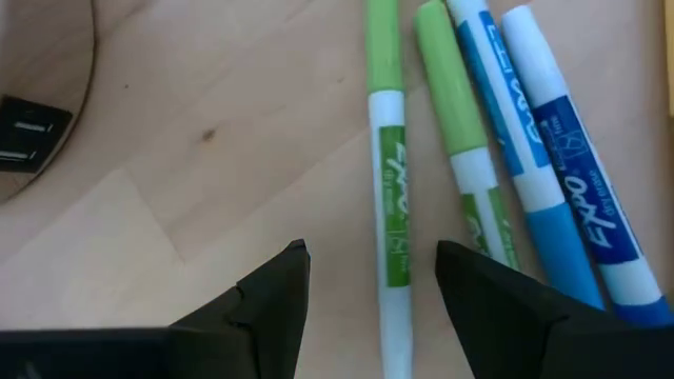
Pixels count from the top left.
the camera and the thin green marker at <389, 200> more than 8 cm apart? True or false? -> true
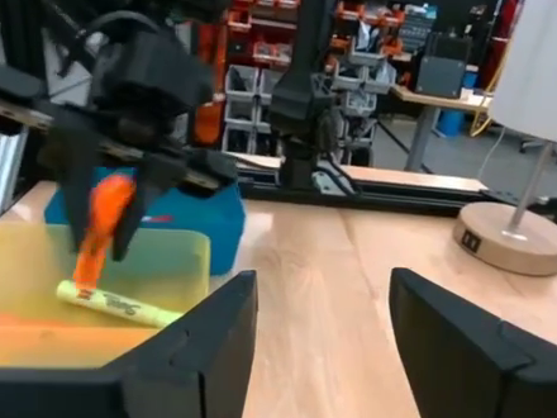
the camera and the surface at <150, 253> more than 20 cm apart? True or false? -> true
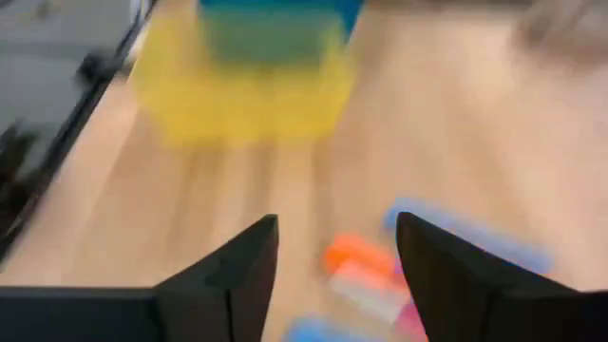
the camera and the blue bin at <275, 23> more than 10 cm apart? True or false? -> true
